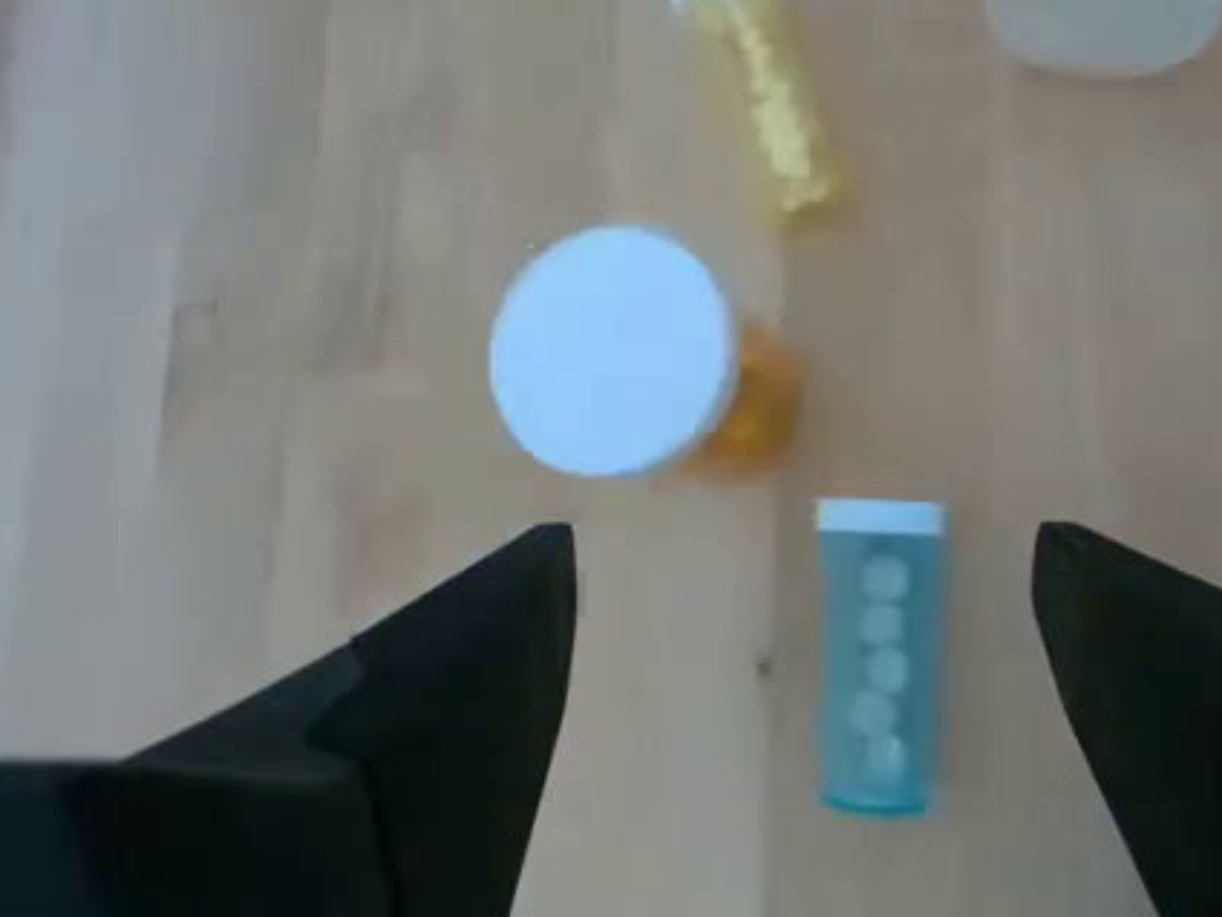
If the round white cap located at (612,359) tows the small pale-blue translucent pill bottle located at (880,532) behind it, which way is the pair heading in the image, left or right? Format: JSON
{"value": "left"}
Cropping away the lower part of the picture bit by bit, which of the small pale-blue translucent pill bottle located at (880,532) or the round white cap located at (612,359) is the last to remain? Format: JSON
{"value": "the round white cap"}
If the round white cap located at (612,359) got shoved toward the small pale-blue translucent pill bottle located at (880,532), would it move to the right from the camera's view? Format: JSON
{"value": "yes"}
